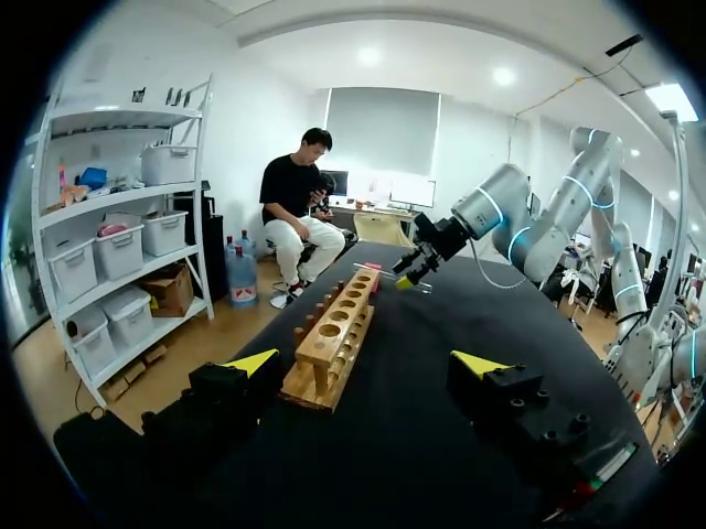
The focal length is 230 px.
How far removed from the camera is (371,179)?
275.6 centimetres

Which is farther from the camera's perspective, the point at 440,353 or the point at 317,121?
the point at 317,121

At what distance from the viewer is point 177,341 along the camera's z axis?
1.14m

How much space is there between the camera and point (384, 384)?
269mm

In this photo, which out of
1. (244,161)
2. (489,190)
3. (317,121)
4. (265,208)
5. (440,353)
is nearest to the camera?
(440,353)

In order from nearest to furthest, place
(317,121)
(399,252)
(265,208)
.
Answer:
1. (399,252)
2. (265,208)
3. (317,121)

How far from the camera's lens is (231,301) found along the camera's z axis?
1.67 metres

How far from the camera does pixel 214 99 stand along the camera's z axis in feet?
4.29

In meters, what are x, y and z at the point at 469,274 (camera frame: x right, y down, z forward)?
(0.352, 0.019, 0.721)

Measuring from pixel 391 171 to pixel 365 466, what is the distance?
2891 millimetres

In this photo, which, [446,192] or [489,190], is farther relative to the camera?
[446,192]

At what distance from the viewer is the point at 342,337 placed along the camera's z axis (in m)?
0.23

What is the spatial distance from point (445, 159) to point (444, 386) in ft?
9.22

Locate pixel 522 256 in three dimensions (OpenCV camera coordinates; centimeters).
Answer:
(31.1, -2.6, 38.0)

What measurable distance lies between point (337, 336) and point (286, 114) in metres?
3.01

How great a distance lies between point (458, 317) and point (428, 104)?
287.9 centimetres

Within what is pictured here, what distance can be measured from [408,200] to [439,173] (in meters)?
0.52

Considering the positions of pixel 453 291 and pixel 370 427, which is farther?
pixel 453 291

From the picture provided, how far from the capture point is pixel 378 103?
240.4 cm

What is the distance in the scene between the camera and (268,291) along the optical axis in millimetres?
2023

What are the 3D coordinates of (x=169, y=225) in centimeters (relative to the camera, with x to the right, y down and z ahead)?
(-113.3, -25.6, 98.4)

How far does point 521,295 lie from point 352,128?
283.9 centimetres

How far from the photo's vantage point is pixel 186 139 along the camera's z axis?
119.5 centimetres
